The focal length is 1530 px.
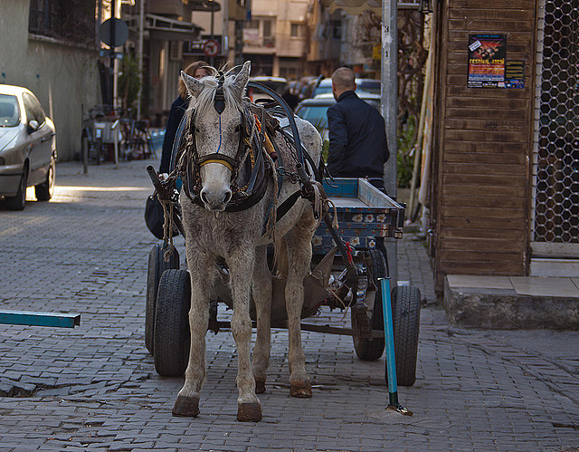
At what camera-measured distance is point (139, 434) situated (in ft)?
26.9

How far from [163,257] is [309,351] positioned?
1.78 meters

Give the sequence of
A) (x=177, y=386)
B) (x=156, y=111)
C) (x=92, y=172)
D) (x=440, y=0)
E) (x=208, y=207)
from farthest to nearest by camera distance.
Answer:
(x=156, y=111)
(x=92, y=172)
(x=440, y=0)
(x=177, y=386)
(x=208, y=207)

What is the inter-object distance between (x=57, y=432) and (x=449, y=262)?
7046 millimetres

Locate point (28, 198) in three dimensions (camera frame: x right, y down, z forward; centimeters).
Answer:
(-465, -48, 2716)

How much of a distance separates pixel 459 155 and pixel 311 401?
5425 millimetres

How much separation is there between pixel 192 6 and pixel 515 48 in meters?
59.8

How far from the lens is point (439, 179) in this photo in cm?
1468

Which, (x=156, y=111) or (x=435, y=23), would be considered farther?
(x=156, y=111)

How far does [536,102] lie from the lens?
47.4 feet

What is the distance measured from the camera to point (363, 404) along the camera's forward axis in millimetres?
9416

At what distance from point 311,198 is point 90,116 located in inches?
1282

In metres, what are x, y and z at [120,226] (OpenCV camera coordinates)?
(-2.46, 0.01, 22.25)

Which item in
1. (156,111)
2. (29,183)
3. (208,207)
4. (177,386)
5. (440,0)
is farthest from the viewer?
(156,111)

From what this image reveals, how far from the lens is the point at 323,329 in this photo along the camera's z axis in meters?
10.2

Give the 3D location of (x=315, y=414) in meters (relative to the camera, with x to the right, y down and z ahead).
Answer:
(0.15, 1.11, 9.03)

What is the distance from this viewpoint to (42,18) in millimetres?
38506

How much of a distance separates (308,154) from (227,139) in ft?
7.62

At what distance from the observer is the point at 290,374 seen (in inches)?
387

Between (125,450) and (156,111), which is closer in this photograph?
(125,450)

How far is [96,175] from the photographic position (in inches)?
1377

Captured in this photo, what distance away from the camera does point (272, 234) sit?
29.6 ft
